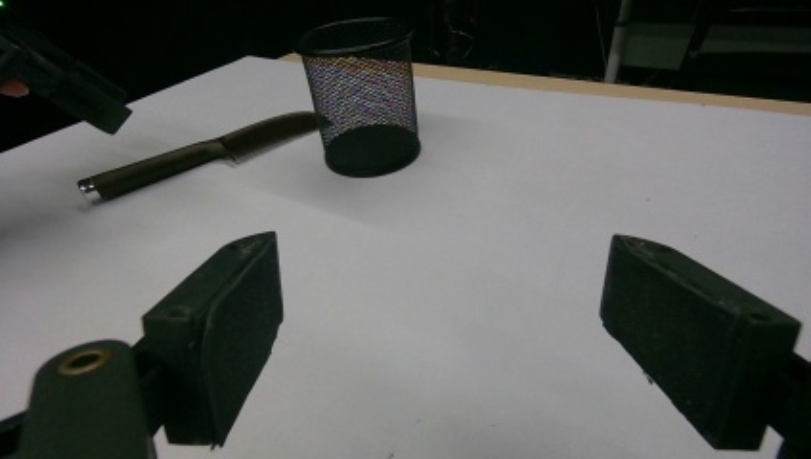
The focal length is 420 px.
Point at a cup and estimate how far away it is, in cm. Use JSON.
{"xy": [356, 50], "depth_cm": 26.6}
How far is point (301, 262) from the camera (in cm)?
26.0
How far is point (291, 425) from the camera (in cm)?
17.9
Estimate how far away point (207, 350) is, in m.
0.063
